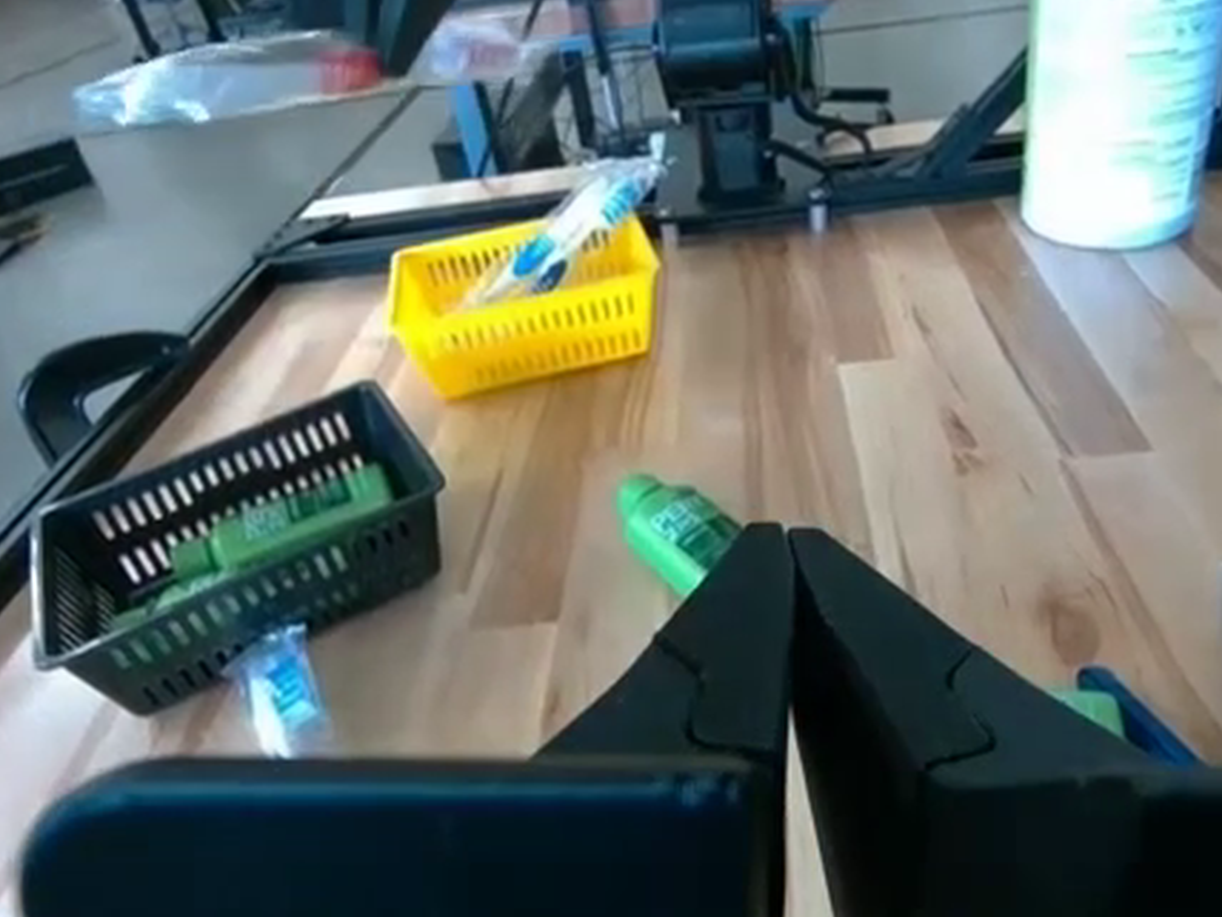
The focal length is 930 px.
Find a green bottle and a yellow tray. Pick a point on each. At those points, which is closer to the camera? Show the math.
Green bottle: pixel (680, 532), depth ≈ 38.0 cm
Yellow tray: pixel (535, 335), depth ≈ 52.0 cm
Compare the depths: 38.0 < 52.0
Answer: green bottle
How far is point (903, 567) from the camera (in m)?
0.381
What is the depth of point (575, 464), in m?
0.472
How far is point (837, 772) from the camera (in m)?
0.081
